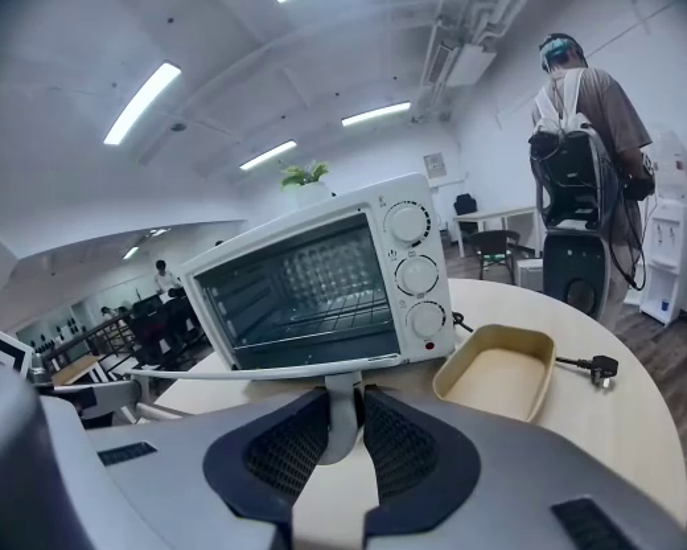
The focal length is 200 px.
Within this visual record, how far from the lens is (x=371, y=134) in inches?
158.12

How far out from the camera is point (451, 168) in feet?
13.115

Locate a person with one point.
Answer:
[616, 114]

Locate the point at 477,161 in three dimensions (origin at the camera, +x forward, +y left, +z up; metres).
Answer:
(3.272, -2.628, 2.281)

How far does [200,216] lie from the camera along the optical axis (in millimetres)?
3558

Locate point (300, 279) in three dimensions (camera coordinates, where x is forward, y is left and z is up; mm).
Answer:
(544, 118, -12)

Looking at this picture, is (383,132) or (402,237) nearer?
(402,237)

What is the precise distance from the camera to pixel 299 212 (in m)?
0.244

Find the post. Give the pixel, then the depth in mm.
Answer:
[340, 414], 95 mm

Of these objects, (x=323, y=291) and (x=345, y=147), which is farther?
(x=345, y=147)

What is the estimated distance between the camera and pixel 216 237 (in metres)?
4.571

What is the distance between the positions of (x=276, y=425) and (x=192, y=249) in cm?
524.9

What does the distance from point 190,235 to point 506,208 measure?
6.166 meters

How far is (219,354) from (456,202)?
4.881 metres

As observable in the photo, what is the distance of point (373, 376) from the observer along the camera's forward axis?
0.952 ft

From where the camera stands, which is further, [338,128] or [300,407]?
[338,128]

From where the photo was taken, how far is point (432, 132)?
3826mm

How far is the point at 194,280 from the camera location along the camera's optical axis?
31.2 centimetres

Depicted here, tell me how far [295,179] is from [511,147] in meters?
3.674
